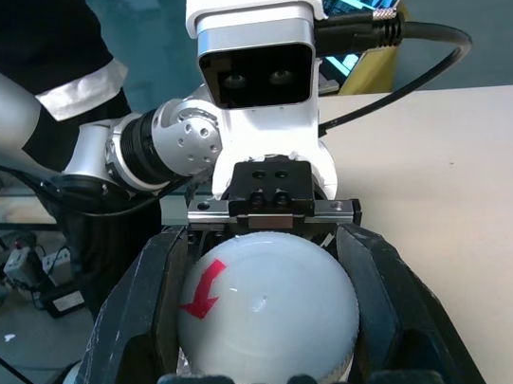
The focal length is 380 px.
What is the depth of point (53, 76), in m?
0.755
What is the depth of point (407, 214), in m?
0.391
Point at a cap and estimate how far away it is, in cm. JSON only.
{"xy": [267, 306], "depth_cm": 10.0}
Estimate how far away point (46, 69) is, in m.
0.744
